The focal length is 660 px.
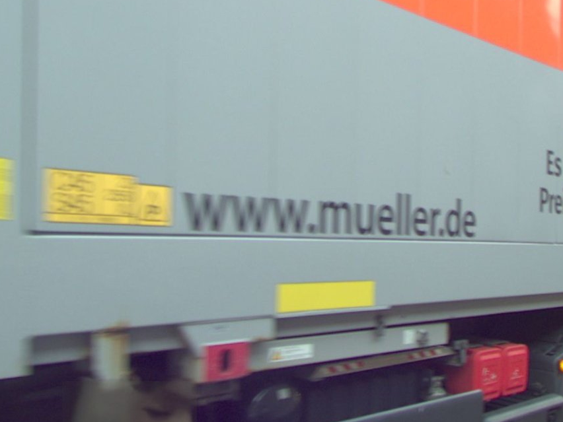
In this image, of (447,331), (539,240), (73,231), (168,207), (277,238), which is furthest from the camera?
(447,331)

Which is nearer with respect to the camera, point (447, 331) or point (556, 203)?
point (556, 203)

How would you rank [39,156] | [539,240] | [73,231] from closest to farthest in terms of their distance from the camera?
[39,156] < [73,231] < [539,240]

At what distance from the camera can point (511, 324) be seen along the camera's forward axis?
14.1 ft

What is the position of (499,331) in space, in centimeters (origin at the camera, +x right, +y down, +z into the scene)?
(145, 78, 432)

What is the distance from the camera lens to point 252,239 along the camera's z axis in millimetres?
2191

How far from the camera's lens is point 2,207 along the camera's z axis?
1624 millimetres

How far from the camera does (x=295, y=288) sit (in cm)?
234

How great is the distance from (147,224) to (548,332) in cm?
307

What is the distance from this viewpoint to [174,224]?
6.49 ft

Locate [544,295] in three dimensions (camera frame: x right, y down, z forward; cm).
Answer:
(144, 45, 359)

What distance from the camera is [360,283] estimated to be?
2553 mm

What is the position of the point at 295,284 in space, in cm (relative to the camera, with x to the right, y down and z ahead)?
(5, 25, 232)

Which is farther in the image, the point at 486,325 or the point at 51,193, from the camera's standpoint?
the point at 486,325

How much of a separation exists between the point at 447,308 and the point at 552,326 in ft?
4.78

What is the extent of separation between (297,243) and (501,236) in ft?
4.41

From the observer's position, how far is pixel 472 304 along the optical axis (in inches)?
123

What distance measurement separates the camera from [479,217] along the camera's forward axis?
3.10m

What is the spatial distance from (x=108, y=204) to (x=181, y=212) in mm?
280

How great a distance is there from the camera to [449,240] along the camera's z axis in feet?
9.60

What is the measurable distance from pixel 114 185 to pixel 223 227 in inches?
17.0

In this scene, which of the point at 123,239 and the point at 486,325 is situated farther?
the point at 486,325

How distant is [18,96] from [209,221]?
0.66 metres
